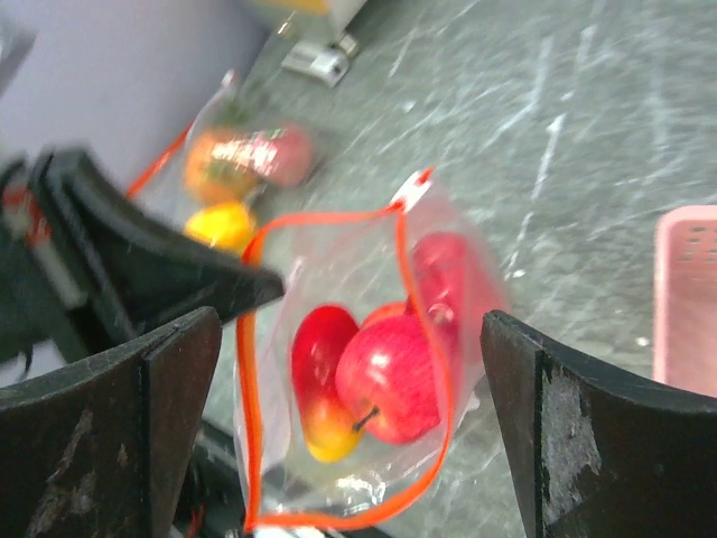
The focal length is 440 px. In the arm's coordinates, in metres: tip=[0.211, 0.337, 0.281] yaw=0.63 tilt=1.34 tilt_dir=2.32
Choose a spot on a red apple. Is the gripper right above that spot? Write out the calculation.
Red apple: pixel (384, 372)
Spot straight below the gripper: (438, 364)
Offset right in the picture: about -0.040 m
Offset up in the picture: about 0.003 m
Picture right, in the arm's axes = (cos(yaw), sin(yaw)) = (cos(0.63), sin(0.63)) = (0.808, 0.589)
Picture up, in the arm's axes = (-sin(yaw), cos(yaw)) = (-0.589, 0.808)
Move = offset right * picture right + offset up * picture up = -0.040 * (0.808, 0.589) + 0.003 * (-0.589, 0.808) = (-0.034, -0.021) m
Target = tip + move = (0.211, 0.337) + (-0.034, -0.021) = (0.177, 0.316) m
Length of the move = sqrt((-0.034)^2 + (-0.021)^2) = 0.040 m
Lined up (within 0.02 m)? 0.040 >= 0.02, so no
